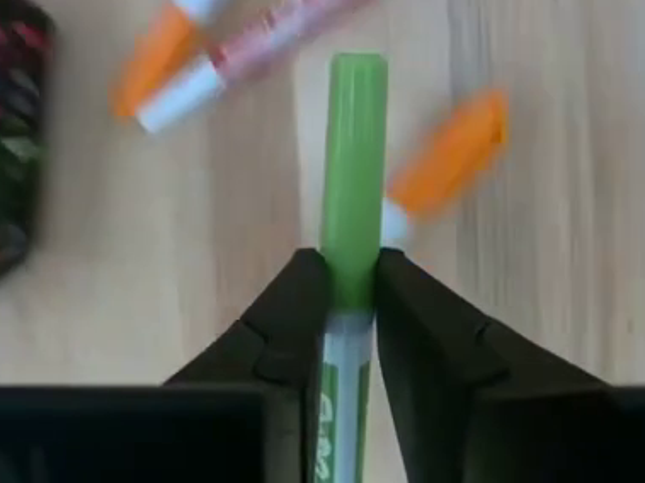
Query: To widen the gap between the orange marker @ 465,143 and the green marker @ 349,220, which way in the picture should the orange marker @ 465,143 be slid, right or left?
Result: right
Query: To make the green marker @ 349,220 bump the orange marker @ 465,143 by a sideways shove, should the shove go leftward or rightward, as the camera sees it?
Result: rightward
